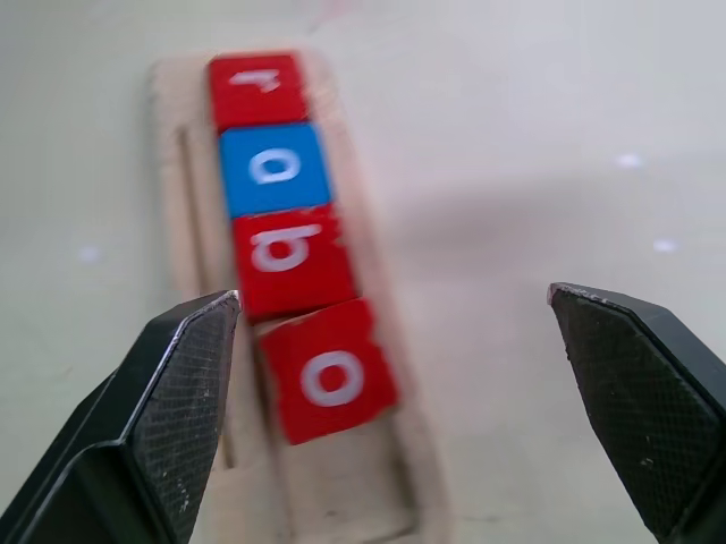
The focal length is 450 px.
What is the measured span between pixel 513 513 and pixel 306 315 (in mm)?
70

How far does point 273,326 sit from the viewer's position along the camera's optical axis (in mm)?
117

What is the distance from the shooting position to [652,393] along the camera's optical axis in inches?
2.66

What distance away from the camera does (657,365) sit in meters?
0.066

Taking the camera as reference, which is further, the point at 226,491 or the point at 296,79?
the point at 296,79

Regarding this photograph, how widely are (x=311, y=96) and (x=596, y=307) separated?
115 mm

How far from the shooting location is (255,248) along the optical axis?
0.124 m

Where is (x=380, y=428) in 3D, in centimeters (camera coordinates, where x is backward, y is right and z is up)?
(-11.4, 0.6, -4.0)

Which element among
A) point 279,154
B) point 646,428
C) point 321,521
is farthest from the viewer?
point 279,154

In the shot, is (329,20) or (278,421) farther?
(329,20)

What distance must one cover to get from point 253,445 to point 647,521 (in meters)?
0.082

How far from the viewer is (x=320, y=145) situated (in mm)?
142

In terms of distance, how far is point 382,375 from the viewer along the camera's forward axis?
0.112 m

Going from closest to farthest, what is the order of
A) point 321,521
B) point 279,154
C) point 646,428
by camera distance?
point 646,428, point 321,521, point 279,154

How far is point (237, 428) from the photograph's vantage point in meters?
0.111

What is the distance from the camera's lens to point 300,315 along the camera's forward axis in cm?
11.9

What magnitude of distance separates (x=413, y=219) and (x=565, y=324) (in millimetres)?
59

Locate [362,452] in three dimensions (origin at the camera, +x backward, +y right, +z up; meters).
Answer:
(-0.112, 0.001, -0.046)

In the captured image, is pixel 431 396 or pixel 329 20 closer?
pixel 431 396

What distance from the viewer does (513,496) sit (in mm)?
108

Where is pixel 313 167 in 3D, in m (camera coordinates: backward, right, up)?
(-0.138, -0.013, 0.032)

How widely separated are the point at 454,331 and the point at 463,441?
29 millimetres
